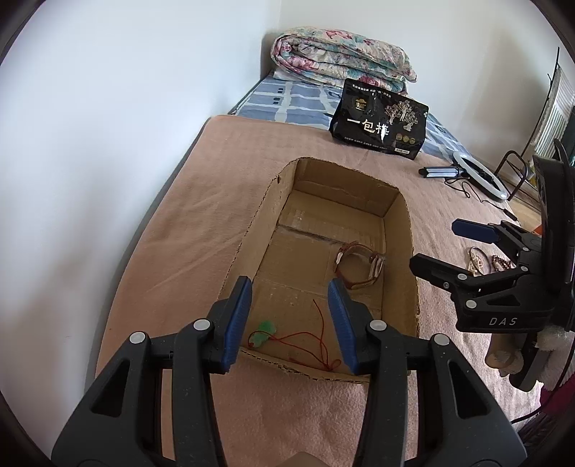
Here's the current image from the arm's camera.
Question: For pixel column 371, row 93 and pixel column 133, row 157, whose distance to the camera is larger?
Answer: Pixel column 371, row 93

Question: Need depth of pixel column 215, row 234 from the camera. Round it. Spell it out.
Answer: Twenty-eight centimetres

Question: Estimate the distance from the camera to pixel column 283, row 175. Round it. Spell it out.
Answer: Twenty-eight centimetres

Question: camera to pixel column 297, row 305 distance pls
Round it. Spell it out.
Answer: Twenty-three centimetres

Question: Find the depth of pixel column 122, row 158. Round it. Spell it out.
Answer: Twenty-two centimetres

Question: How far away from the viewer does pixel column 354, row 54 sit? Round it. Spell it out.
Answer: Seventy-eight centimetres

